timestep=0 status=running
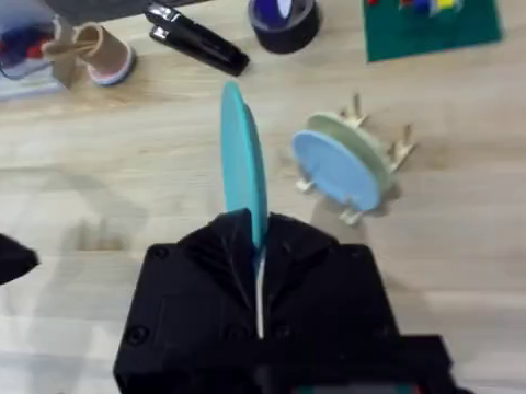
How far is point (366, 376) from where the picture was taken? 0.101 m
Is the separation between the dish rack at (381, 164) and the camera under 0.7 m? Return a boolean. true
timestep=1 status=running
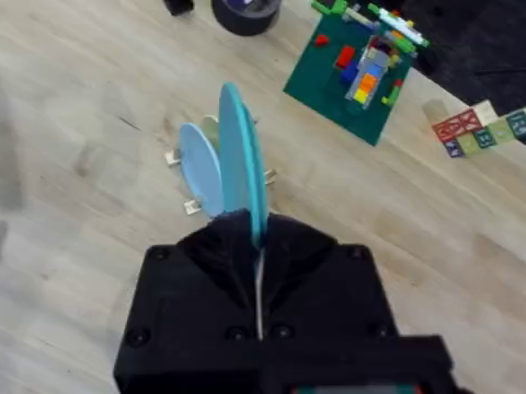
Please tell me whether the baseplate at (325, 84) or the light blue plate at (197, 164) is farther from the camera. the baseplate
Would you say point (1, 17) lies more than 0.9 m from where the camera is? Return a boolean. false
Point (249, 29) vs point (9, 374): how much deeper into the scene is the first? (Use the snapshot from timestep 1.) 0.111 m
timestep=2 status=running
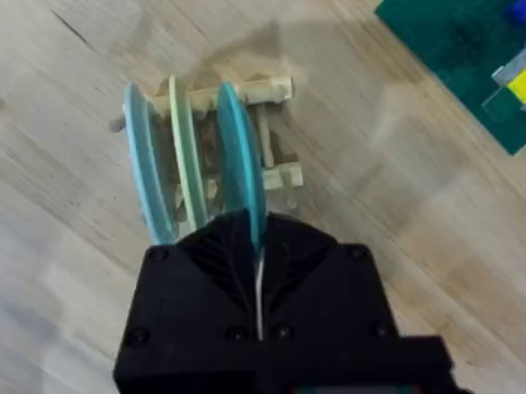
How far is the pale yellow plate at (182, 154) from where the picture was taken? 0.211 m
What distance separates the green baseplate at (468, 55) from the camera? 0.296 m
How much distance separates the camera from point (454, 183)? 0.334 m
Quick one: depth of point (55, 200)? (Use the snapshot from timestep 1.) 0.477 m
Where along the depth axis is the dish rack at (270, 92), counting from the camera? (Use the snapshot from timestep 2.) 0.291 m
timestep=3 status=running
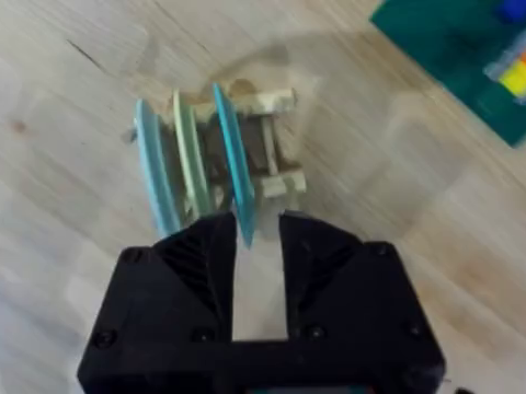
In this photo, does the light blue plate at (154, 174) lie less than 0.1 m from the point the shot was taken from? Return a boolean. false
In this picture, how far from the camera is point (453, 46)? 0.303 m
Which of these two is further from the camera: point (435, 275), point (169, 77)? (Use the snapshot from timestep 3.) point (435, 275)
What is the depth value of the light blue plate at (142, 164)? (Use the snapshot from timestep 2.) 0.208 m
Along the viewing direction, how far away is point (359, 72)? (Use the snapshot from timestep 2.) 0.302 m
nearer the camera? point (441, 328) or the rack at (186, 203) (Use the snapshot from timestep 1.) the rack at (186, 203)
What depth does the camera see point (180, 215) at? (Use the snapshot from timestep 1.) 0.515 m
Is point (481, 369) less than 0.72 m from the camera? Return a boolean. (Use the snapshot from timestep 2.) true
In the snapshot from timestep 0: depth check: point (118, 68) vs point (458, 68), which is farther point (118, 68)
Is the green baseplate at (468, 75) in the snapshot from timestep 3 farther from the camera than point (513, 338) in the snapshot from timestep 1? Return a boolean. false
